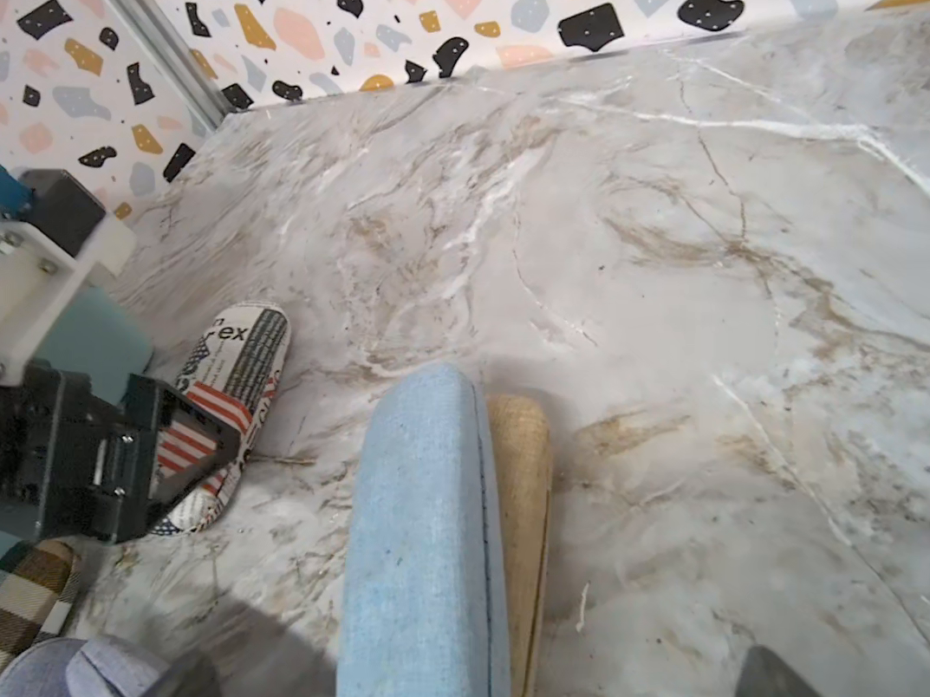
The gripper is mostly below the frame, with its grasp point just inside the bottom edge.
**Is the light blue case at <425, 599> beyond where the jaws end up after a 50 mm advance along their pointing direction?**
Yes.

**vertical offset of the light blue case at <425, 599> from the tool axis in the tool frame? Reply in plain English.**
Shift 70 mm down.

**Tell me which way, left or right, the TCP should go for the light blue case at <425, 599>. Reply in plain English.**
Easy: left.

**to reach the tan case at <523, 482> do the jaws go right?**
Yes.

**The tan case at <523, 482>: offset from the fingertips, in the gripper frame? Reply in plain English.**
The gripper should go 17 mm right, 71 mm down and 136 mm forward.

